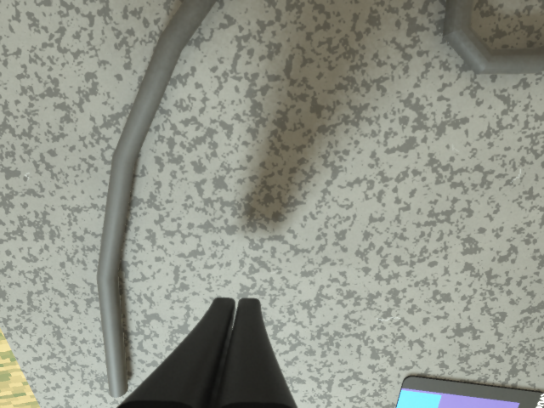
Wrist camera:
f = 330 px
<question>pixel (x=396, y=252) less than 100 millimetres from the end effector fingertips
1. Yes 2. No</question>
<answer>1</answer>
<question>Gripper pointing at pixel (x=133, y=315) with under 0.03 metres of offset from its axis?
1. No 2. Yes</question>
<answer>1</answer>
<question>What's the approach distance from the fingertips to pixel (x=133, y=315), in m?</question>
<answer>0.016 metres.</answer>
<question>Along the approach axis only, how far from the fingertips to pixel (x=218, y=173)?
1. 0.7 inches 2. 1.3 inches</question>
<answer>1</answer>
